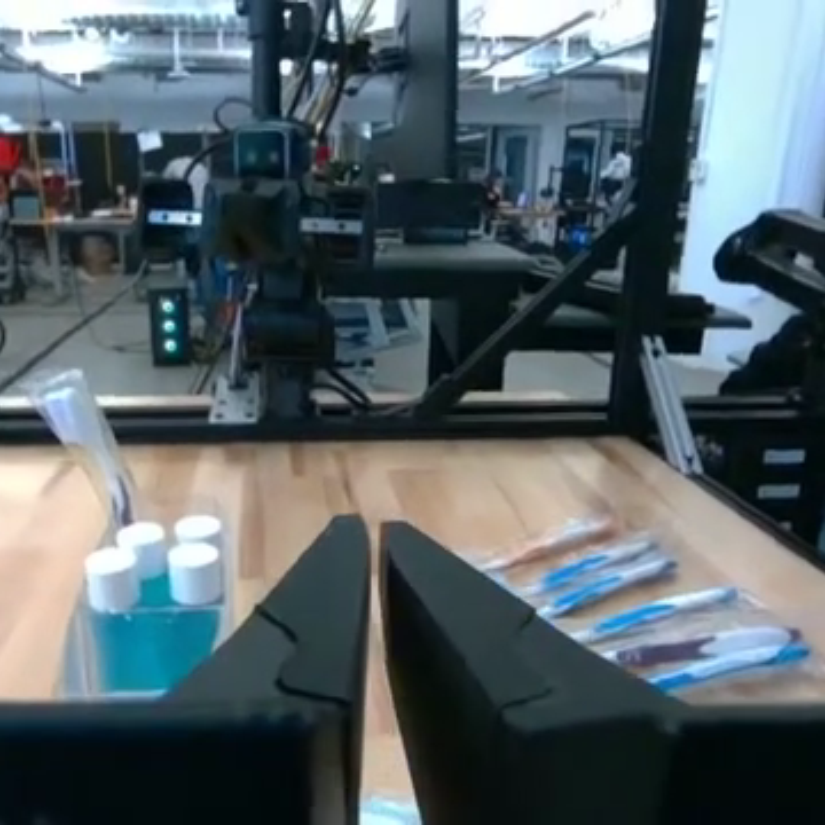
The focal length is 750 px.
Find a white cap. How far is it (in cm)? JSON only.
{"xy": [193, 560], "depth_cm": 33.7}
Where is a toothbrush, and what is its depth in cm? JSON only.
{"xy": [688, 603], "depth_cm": 47.1}
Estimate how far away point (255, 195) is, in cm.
53.2
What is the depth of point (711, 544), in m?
0.560
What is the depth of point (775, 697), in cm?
39.0
